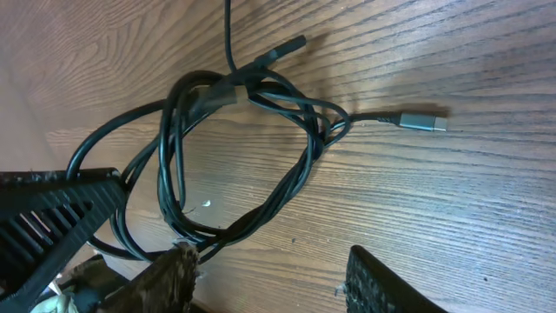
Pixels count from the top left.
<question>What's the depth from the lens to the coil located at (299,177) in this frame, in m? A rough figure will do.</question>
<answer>0.24 meters from the camera.</answer>
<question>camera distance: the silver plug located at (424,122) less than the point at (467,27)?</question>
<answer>no</answer>
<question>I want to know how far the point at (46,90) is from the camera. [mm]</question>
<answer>Roughly 593 millimeters.</answer>
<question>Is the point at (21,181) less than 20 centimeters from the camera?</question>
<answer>yes</answer>
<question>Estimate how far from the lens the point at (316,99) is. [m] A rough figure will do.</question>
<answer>I'd say 0.21 meters.</answer>
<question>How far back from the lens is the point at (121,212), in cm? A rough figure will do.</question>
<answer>Around 15 centimeters.</answer>
